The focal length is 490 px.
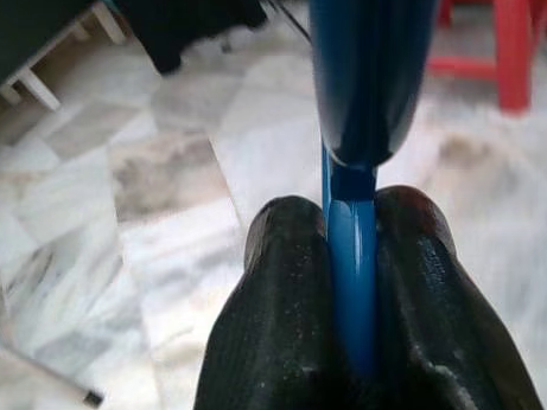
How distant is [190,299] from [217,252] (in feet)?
0.39

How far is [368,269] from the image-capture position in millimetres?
75

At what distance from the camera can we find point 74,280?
1.21m

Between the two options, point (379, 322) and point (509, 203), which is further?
point (509, 203)

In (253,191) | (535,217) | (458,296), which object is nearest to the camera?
(458,296)

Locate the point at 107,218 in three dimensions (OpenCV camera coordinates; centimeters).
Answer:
(-43.7, 3.4, 130.2)

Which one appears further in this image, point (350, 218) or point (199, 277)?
point (199, 277)

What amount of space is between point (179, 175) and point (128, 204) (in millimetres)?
154

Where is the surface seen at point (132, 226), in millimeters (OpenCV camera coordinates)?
(-358, 54, 1252)

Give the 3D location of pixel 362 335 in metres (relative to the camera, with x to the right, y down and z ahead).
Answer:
(0.013, 0.019, 0.071)

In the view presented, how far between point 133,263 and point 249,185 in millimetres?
335

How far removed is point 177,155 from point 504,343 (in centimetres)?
134.1

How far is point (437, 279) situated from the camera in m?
0.07

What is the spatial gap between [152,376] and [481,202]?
2.469ft

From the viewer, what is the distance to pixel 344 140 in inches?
2.67

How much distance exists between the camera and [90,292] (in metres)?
1.17

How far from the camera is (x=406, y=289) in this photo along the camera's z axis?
66mm

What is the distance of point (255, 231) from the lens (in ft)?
0.28

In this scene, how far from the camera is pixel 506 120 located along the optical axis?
1066 millimetres

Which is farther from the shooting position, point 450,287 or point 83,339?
point 83,339

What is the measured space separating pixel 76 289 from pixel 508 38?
1.12 meters

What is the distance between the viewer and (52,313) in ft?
3.84

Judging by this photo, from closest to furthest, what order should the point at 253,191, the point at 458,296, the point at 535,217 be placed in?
1. the point at 458,296
2. the point at 535,217
3. the point at 253,191
